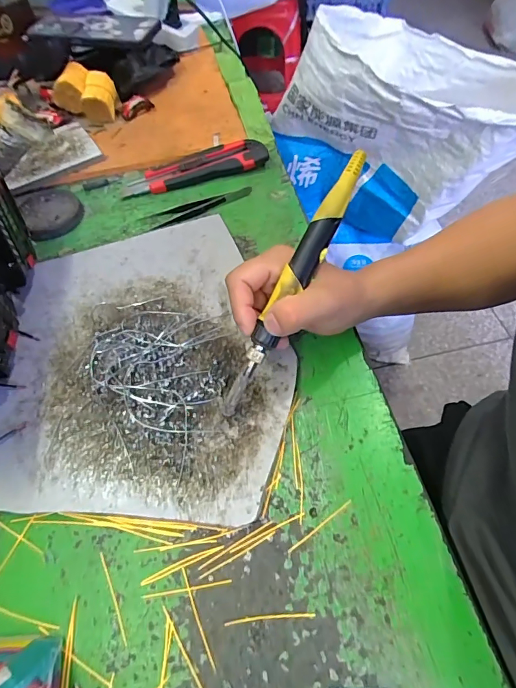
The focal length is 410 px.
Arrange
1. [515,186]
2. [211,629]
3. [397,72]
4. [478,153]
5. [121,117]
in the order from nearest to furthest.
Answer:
[211,629] → [121,117] → [478,153] → [397,72] → [515,186]

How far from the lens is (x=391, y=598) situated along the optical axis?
25.1 centimetres

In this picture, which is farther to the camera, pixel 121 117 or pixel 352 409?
pixel 121 117

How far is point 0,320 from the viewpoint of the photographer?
0.971 feet

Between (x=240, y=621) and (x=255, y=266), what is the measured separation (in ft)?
0.71

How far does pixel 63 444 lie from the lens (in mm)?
295

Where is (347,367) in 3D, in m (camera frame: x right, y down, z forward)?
(0.072, 0.018, 0.334)

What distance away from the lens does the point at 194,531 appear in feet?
0.89

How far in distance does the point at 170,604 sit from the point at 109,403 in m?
0.14

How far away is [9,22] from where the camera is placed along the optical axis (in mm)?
548

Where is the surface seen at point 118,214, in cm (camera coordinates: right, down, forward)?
(-15.0, -14.0, 43.8)

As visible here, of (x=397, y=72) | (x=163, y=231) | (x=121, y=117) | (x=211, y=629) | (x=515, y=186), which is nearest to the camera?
(x=211, y=629)

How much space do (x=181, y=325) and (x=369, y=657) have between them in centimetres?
25.0

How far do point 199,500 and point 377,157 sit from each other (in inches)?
26.88

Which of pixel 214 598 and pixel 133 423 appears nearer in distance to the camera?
pixel 214 598

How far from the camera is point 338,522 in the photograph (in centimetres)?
27.4

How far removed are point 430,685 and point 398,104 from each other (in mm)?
635

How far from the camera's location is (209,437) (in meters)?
0.29

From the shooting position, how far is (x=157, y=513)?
0.27 meters

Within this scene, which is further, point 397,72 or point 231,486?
point 397,72

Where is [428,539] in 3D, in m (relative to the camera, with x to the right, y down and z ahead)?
(0.108, 0.124, 0.267)

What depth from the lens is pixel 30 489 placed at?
0.917 ft

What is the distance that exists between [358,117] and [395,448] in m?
0.55
